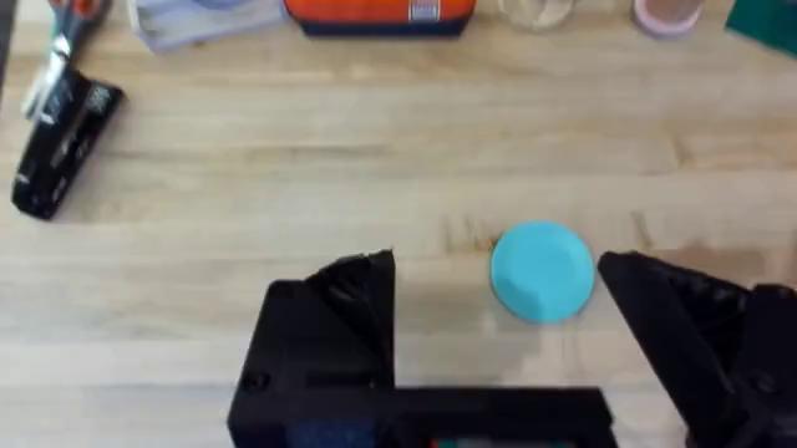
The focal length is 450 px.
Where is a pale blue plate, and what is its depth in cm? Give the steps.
Pixel: (541, 263)
Endpoints: (542, 222), (542, 321)
Size in the image = 321 - 222 = 99 px
True size ≈ 11.2 cm
Distance = focal length · true size / size in the image = 450 · 11.2 / 99 = 50.9 cm
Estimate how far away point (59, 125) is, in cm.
51.2
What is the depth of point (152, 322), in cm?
51.5
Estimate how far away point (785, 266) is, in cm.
51.4
